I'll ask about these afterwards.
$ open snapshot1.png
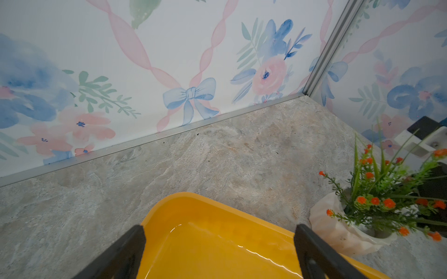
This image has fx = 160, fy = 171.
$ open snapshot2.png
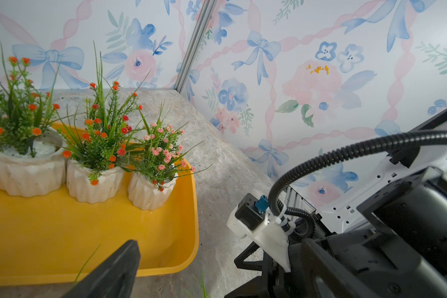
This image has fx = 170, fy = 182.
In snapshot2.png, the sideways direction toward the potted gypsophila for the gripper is left.
